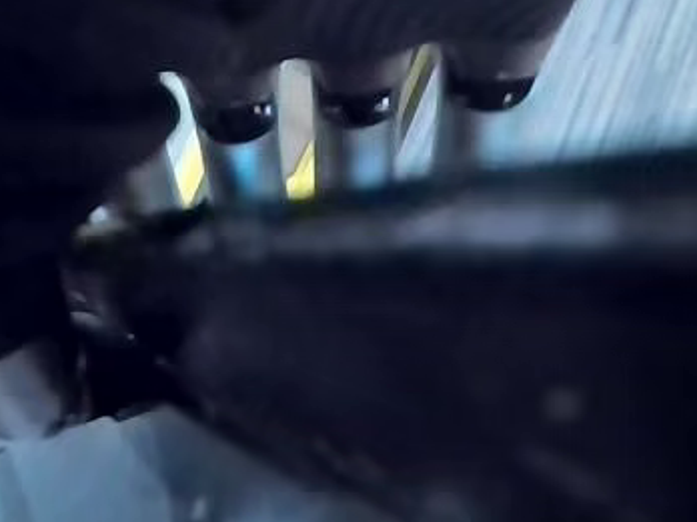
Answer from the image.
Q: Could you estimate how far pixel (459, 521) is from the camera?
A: 9 centimetres
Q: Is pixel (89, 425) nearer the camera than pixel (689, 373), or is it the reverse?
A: pixel (689, 373)
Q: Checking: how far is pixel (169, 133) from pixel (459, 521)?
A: 7 centimetres
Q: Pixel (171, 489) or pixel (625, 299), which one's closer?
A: pixel (625, 299)
